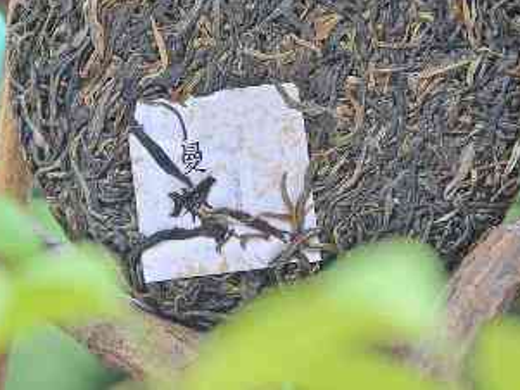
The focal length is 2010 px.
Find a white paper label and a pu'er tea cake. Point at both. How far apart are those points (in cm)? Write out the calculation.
White paper label: at (235, 173), depth ≈ 74.2 cm
Pu'er tea cake: at (273, 52), depth ≈ 74.5 cm
Offset across the image ≈ 4.7 cm
Depth offset = 74.5 − 74.2 = 0.3 cm
Straight-line distance = √(offset across the image² + depth offset²) = √(4.7² + 0.3²) = 4.7 cm
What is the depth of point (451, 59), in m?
0.748
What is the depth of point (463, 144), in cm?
74.9
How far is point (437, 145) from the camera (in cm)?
75.1
